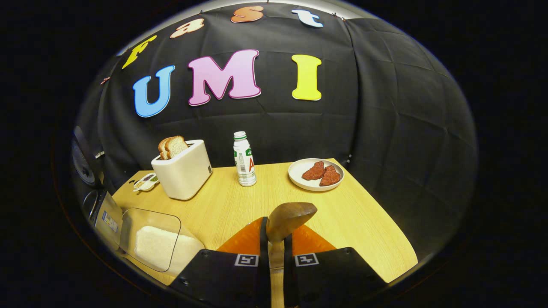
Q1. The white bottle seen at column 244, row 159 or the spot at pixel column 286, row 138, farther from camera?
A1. spot at pixel column 286, row 138

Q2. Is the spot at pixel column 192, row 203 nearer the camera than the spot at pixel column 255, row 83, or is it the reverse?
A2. spot at pixel column 192, row 203

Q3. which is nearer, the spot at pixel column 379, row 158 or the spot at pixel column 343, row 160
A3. spot at pixel column 379, row 158

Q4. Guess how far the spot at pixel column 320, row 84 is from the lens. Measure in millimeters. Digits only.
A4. 579

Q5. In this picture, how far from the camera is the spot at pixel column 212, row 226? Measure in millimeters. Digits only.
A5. 279

